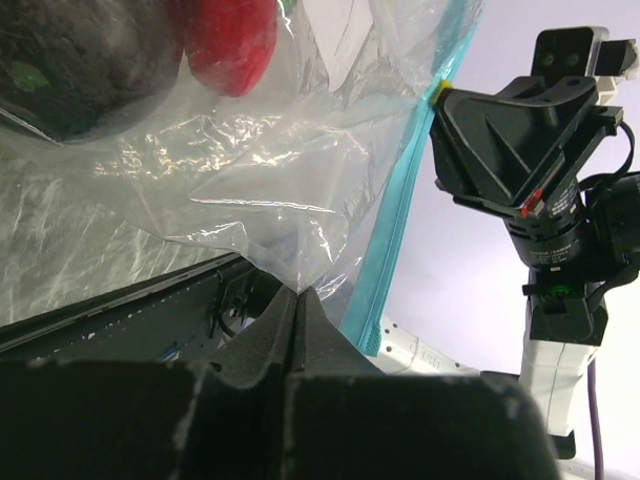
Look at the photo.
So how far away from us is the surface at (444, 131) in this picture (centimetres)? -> 23.5
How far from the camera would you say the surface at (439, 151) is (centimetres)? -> 25.4
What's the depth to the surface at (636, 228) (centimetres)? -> 28.1
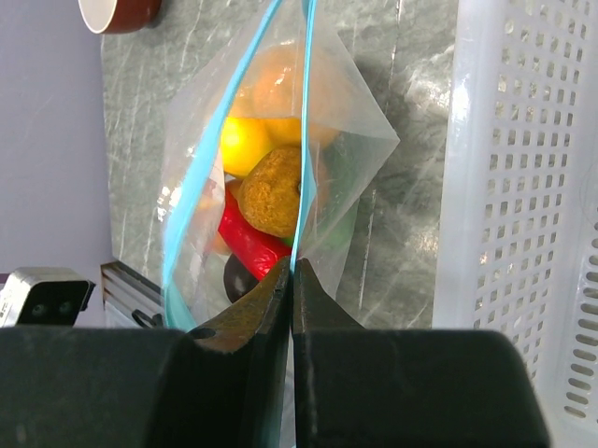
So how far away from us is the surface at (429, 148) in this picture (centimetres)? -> 25.8
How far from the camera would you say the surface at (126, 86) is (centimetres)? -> 52.4
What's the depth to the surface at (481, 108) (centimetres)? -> 14.1
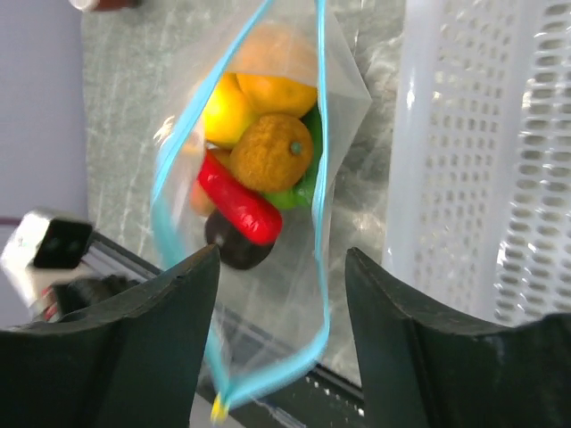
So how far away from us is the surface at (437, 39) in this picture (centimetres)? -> 16.6
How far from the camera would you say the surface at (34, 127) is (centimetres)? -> 57.0
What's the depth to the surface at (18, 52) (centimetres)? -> 53.2
